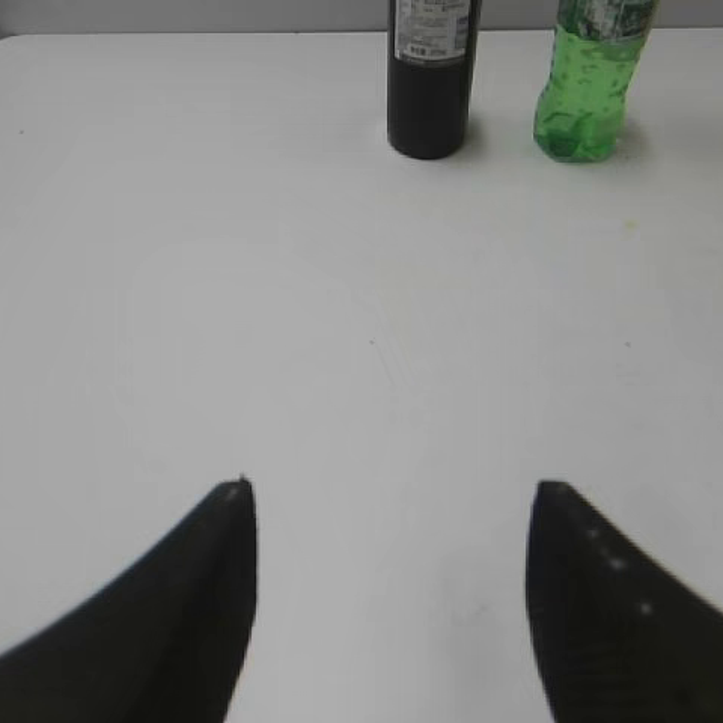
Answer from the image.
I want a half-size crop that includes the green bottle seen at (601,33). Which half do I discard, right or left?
Left

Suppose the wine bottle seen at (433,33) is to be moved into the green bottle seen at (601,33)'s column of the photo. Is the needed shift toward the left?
No

